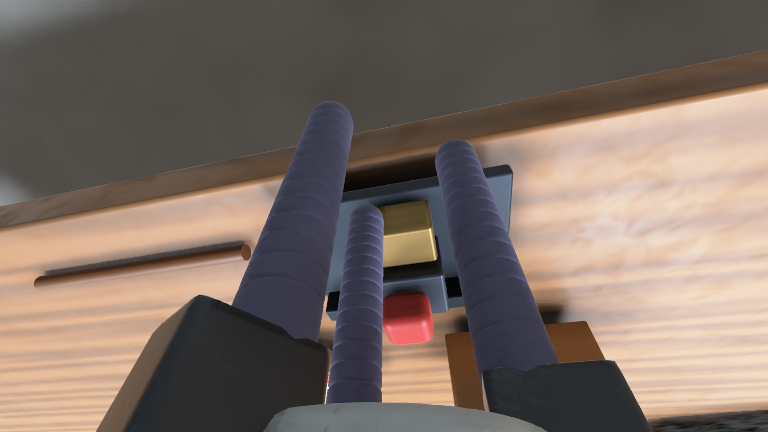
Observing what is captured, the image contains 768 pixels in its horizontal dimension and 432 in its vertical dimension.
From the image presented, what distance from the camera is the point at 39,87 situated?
973mm

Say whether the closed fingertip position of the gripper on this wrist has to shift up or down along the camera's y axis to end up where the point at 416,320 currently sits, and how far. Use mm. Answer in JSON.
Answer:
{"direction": "down", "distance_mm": 92}

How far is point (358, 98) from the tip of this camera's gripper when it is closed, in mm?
922

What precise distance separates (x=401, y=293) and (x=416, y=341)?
3.4 centimetres

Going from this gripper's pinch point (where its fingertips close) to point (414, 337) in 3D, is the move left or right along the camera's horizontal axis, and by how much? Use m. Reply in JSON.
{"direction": "right", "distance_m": 0.020}

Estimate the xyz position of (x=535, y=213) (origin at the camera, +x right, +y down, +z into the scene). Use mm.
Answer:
(131, -2, 268)

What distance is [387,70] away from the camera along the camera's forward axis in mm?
929

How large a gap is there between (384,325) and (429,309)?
0.032 metres

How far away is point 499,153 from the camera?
22.8 cm

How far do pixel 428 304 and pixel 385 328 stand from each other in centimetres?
3.3

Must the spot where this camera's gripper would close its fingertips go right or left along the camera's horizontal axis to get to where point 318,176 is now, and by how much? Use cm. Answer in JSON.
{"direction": "left", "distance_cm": 1.7}

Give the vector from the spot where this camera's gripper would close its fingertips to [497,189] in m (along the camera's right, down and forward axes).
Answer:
(0.077, 0.006, 0.071)

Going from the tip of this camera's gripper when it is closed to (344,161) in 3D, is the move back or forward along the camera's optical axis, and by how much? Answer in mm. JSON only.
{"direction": "back", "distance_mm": 44}

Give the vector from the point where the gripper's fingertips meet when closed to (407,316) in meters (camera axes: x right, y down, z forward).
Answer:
(0.015, 0.090, 0.063)

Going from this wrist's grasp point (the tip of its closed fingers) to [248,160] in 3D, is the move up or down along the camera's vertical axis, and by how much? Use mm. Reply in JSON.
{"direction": "up", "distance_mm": 25}

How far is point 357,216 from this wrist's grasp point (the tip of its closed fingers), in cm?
2.8

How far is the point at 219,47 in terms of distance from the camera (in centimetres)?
89.0

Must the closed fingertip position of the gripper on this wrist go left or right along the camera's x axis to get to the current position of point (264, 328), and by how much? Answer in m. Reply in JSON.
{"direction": "left", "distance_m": 0.019}

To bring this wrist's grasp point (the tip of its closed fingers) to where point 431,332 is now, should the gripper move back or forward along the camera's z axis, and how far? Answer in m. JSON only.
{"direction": "forward", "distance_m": 0.073}

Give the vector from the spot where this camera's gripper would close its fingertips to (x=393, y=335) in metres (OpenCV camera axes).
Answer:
(0.006, 0.105, 0.069)
